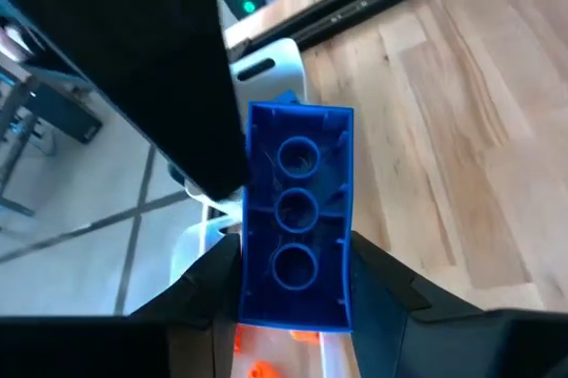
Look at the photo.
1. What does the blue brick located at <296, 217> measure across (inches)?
About 1.2 in.
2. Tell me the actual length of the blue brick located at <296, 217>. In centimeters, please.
Somewhere around 6.4 cm.
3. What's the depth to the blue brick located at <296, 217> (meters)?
Somewhere near 0.102 m.
